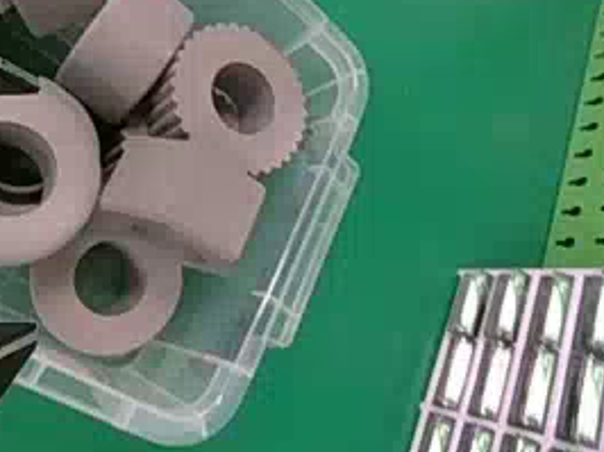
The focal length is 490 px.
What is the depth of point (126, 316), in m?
0.326
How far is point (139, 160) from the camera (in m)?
0.280
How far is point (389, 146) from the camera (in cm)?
55.3
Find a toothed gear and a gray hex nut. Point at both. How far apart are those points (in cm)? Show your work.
Toothed gear: pixel (228, 96), depth ≈ 38.1 cm
Gray hex nut: pixel (182, 189), depth ≈ 26.0 cm
Difference in the image plane ≈ 7.9 cm
Depth difference = 38.1 − 26.0 = 12.1 cm
Straight-line distance = √(difference in the image plane² + depth difference²) = √(7.9² + 12.1²) = 14.5 cm
